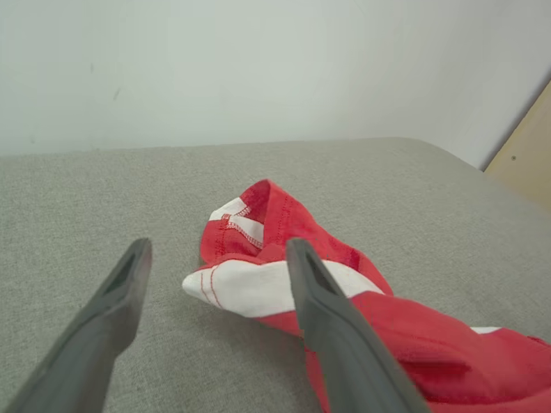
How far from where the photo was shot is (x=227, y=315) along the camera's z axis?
0.20m

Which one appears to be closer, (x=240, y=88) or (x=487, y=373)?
(x=487, y=373)

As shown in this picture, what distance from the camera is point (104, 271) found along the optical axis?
0.19 metres

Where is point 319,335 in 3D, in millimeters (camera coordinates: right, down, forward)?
(10, 29, 80)

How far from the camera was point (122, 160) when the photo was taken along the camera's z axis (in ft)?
1.02

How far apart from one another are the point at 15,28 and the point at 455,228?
51.7cm

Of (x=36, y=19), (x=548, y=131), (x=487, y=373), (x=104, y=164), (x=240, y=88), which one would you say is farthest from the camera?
(x=548, y=131)

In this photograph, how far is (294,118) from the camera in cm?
66.3

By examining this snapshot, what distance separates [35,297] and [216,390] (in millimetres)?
109

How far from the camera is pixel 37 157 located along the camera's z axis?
0.921ft

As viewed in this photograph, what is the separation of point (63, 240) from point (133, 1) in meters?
0.34

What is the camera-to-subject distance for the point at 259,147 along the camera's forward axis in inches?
16.90

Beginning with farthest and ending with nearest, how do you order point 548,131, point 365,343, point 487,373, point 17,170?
point 548,131 > point 17,170 > point 487,373 > point 365,343

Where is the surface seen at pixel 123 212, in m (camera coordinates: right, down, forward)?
(-0.113, 0.005, 0.241)

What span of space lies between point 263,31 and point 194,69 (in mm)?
122

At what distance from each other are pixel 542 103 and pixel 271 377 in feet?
4.20

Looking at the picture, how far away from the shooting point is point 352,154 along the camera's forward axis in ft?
1.58

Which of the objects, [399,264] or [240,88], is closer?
[399,264]

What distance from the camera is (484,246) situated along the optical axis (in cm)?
36.6

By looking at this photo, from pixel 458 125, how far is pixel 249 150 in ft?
2.70

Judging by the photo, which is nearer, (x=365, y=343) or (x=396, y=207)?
(x=365, y=343)

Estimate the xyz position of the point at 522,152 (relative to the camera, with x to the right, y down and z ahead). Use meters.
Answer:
(0.742, -0.162, 1.165)

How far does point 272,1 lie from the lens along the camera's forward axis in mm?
506
